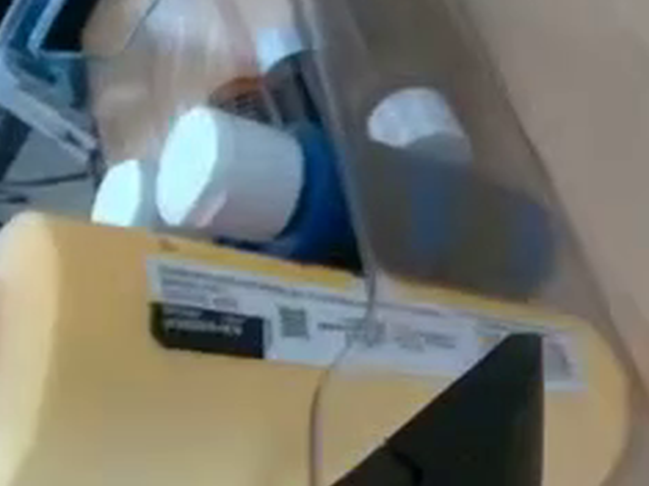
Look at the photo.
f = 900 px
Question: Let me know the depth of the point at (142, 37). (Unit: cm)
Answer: 55.9 centimeters

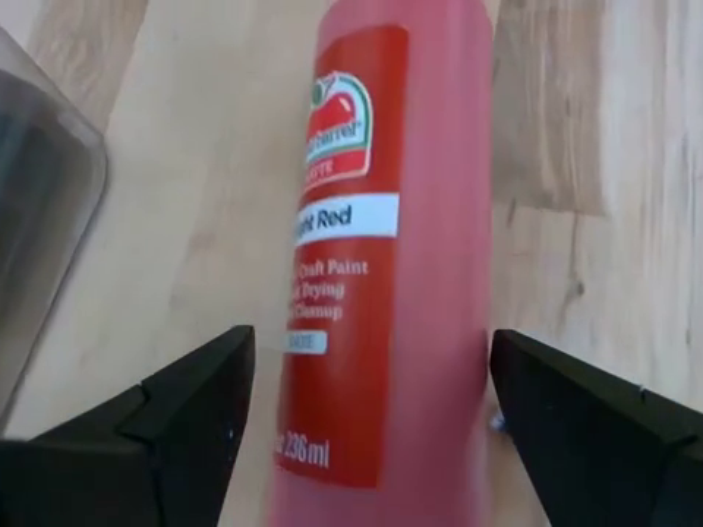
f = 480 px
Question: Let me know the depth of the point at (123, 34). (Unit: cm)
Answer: 17.9 centimeters

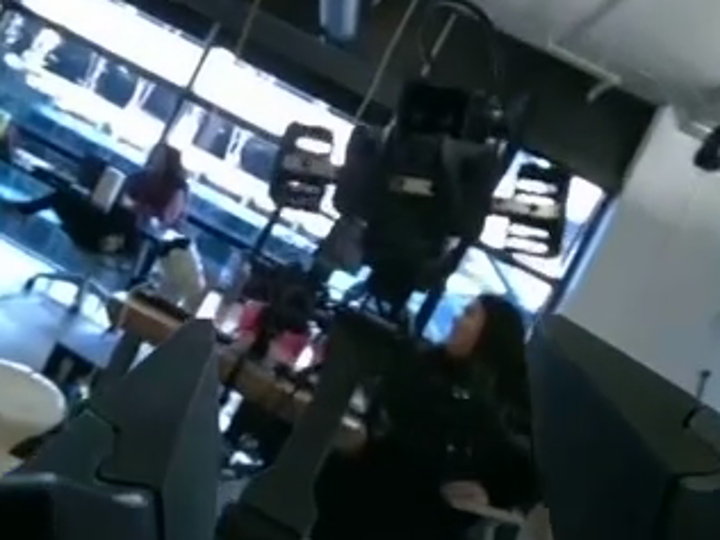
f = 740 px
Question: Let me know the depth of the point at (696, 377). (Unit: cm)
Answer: 435.8 centimeters

